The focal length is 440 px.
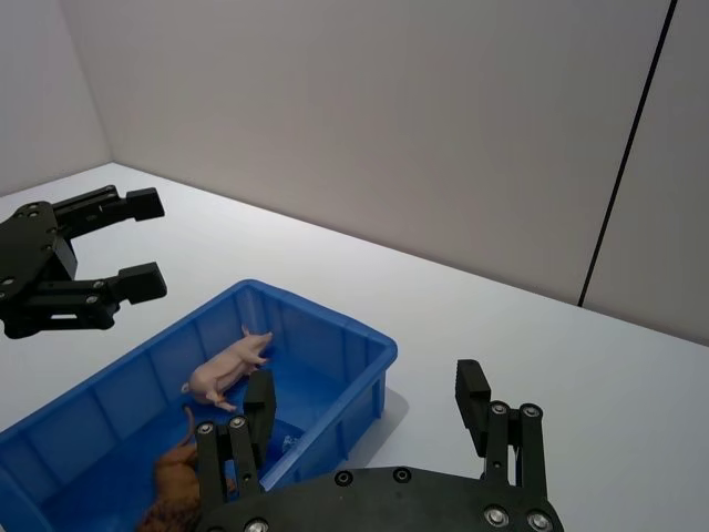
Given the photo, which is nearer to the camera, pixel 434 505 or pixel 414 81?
pixel 434 505

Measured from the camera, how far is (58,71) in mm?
832

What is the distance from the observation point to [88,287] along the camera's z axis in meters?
0.208

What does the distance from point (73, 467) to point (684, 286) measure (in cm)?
55.3

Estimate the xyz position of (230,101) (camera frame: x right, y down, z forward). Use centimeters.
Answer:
(-18.7, -25.4, 66.7)

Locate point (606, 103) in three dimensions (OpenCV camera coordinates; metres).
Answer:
(0.228, -0.147, 0.388)

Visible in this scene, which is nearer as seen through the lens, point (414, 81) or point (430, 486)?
point (430, 486)

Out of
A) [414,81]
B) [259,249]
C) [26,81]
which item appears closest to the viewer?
[414,81]

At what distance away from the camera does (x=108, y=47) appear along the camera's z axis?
2.586 feet

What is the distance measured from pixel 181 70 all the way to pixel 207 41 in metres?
0.091

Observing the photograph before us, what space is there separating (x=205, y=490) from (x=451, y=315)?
39.0cm

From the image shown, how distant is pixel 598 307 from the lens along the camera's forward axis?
47.8 centimetres

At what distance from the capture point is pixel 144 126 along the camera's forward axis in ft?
2.755

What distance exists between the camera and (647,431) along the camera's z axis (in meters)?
0.348

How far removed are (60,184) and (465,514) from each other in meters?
1.004

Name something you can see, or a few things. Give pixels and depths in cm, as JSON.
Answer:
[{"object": "small pale pink pig doll", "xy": [227, 364], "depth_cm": 39.6}]

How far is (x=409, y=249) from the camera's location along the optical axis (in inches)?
23.60

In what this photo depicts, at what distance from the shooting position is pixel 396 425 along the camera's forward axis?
1.197 ft
